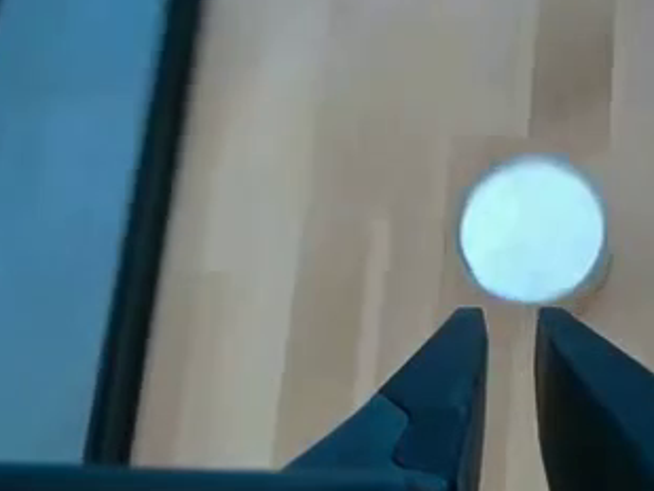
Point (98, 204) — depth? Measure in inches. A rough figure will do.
About 62 in from the camera.
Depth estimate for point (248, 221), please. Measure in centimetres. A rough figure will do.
It's about 46 cm away.
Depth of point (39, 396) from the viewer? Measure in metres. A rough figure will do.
1.54 m or so.
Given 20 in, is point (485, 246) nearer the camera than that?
yes
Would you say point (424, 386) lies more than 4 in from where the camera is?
no
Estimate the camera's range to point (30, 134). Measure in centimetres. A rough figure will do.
Depth: 169 cm.
